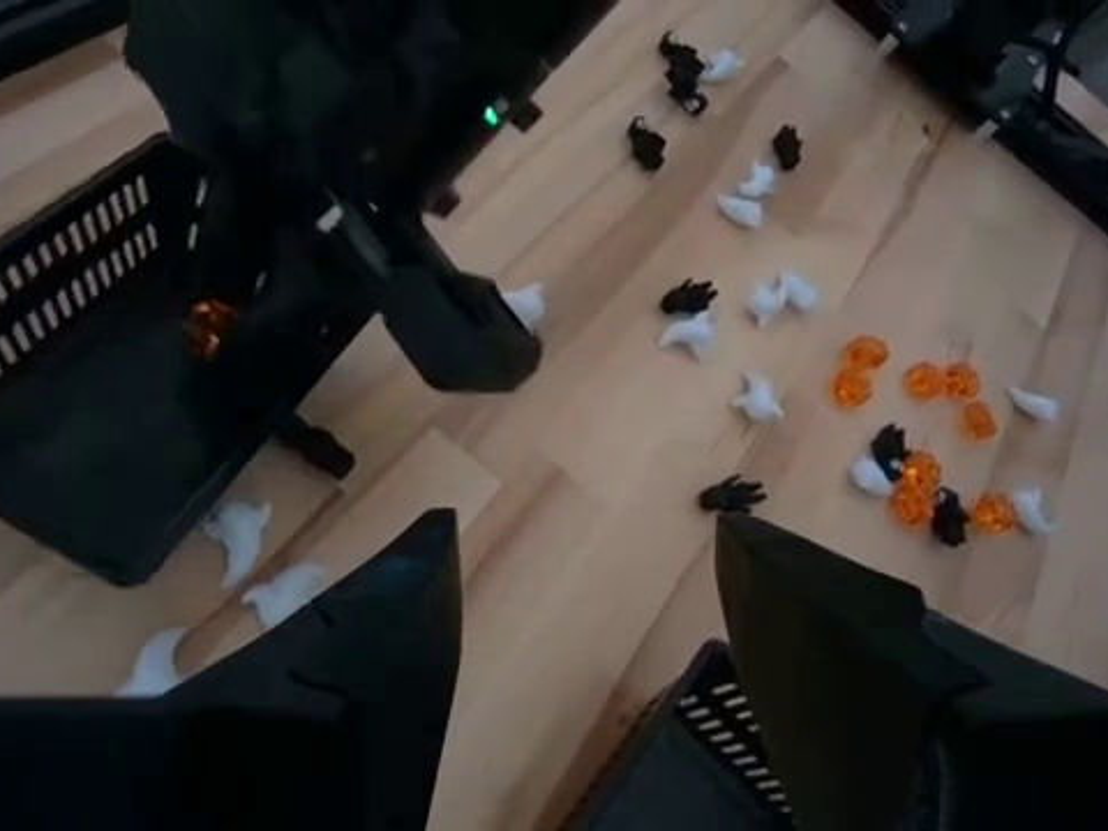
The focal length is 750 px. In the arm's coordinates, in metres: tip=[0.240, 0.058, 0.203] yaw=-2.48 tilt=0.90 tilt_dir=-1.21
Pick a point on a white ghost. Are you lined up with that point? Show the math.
White ghost: pixel (234, 527)
Spot straight below the gripper: (371, 721)
Error right in the image ≈ -0.062 m
Error up in the image ≈ 0.067 m
Image right, in the arm's axes = (cos(yaw), sin(yaw)) = (cos(-2.48), sin(-2.48)) = (-0.789, -0.614)
Image up, in the arm's axes = (-sin(yaw), cos(yaw)) = (0.614, -0.789)
Move = error right × image right + error up × image up = -0.062 × (-0.789, -0.614) + 0.067 × (0.614, -0.789) = (0.090, -0.015) m
New position = tip + move = (0.240, 0.058) + (0.090, -0.015) = (0.330, 0.043) m
Distance to move = √(0.090² + (-0.015)²) = 0.091 m
Lined up (within 0.02 m)? 0.091 ≥ 0.02, so no
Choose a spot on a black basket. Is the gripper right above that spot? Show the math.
Black basket: pixel (684, 781)
Spot straight below the gripper: (371, 721)
Error right in the image ≈ 0.133 m
Error up in the image ≈ -0.019 m
Image right, in the arm's axes = (cos(yaw), sin(yaw)) = (cos(-2.48), sin(-2.48)) = (-0.789, -0.614)
Image up, in the arm's axes = (-sin(yaw), cos(yaw)) = (0.614, -0.789)
Move = error right × image right + error up × image up = 0.133 × (-0.789, -0.614) + (-0.019) × (0.614, -0.789) = (-0.117, -0.067) m
New position = tip + move = (0.240, 0.058) + (-0.117, -0.067) = (0.123, -0.009) m
Distance to move = √((-0.117)² + (-0.067)²) = 0.135 m
Lined up (within 0.02 m)? 0.135 ≥ 0.02, so no
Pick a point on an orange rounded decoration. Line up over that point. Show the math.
Orange rounded decoration: pixel (919, 379)
Spot straight below the gripper: (371, 721)
Error right in the image ≈ 0.315 m
Error up in the image ≈ 0.211 m
Image right, in the arm's axes = (cos(yaw), sin(yaw)) = (cos(-2.48), sin(-2.48)) = (-0.789, -0.614)
Image up, in the arm's axes = (-sin(yaw), cos(yaw)) = (0.614, -0.789)
Move = error right × image right + error up × image up = 0.315 × (-0.789, -0.614) + 0.211 × (0.614, -0.789) = (-0.119, -0.360) m
New position = tip + move = (0.240, 0.058) + (-0.119, -0.360) = (0.121, -0.302) m
Distance to move = √((-0.119)² + (-0.360)²) = 0.379 m
Lined up already (within 0.02 m)? 0.379 ≥ 0.02, so no
